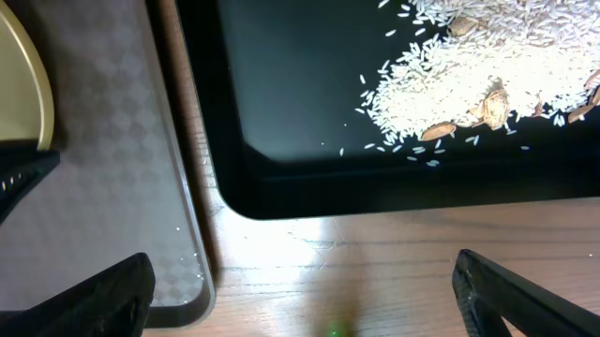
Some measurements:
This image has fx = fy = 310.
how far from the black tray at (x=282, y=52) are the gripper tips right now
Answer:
14.2 centimetres.
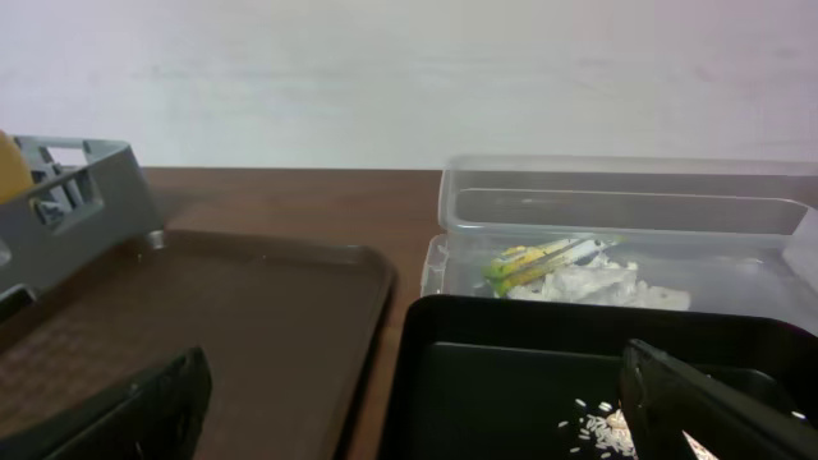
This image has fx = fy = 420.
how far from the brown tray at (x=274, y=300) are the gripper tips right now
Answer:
30.0 centimetres.
